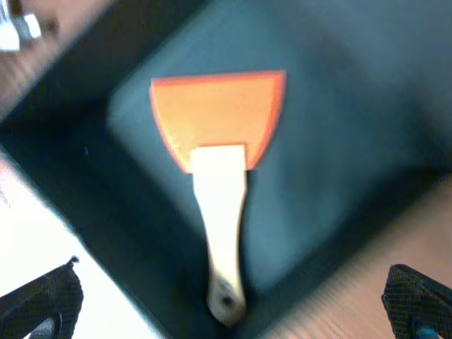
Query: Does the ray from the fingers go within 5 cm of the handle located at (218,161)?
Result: yep
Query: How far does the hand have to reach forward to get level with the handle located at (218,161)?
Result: 15.6 cm
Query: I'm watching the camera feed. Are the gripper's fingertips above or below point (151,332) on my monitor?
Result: above
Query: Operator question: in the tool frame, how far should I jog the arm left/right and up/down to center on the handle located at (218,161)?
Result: left by 1.0 cm; down by 2.1 cm
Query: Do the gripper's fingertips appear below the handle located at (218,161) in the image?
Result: yep
